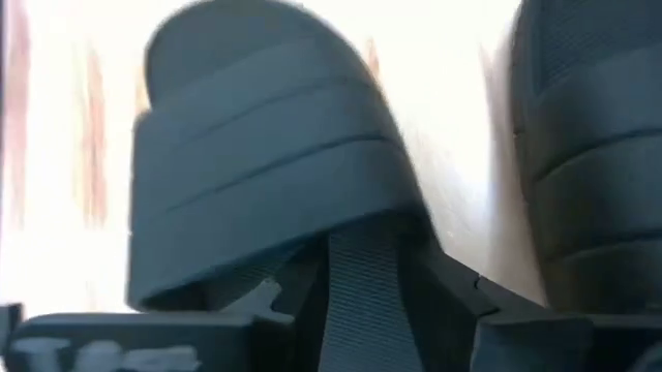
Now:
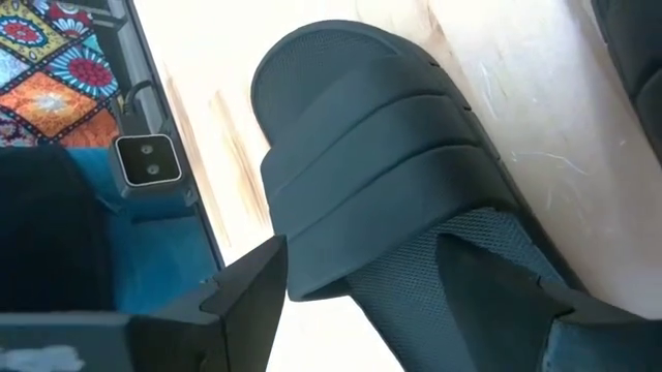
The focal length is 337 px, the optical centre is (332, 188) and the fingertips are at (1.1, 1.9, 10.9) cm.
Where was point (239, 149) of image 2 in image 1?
[94, 108]
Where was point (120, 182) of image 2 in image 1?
out of view
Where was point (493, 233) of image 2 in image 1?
[381, 260]
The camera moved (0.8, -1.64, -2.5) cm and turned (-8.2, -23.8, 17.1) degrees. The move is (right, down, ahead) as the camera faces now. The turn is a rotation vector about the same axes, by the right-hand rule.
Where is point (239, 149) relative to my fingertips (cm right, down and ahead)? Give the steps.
Same point in image 1: (94, 108)
Lens distortion: small
Without the rotation = (94, 108) rotated by (8.2, 23.8, -17.1) degrees = (242, 119)
Parallax in y = 119 - 149 = -30 px
Pixels from centre = 119 - 188 = -69 px
Depth = (focal length * move down - pixels from centre * move ahead) / parallax = (337 * (-1.64) - (-69) * (-2.5)) / (-30) = (-552.68 - 172.5) / (-30) = -725.18 / (-30) = 24.2 cm
Right of the camera = (x - centre x) * depth / focal length = (239 - 332) * 24.2 / 337 = -6.7 cm
Down from the camera = (y - centre y) * depth / focal length = (149 - 188) * 24.2 / 337 = -2.8 cm
From the fingertips = (right, down, depth) - fingertips = (-6.7, -2.8, 24.2) - (1.1, 1.9, 10.9) = (-7.8, -4.7, 13.3) cm
Would the fingertips close on that exact spot? no
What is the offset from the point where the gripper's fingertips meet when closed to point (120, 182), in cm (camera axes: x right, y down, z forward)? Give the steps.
Same point in image 1: out of view, so can't triangulate
Depth: about 25.9 cm
Right of the camera: about -16.5 cm
Down from the camera: about -0.5 cm
From the fingertips = (right, down, depth) - fingertips = (-16.5, -0.5, 25.9) - (1.1, 1.9, 10.9) = (-17.6, -2.4, 15.0) cm
Would the fingertips close on that exact spot? no
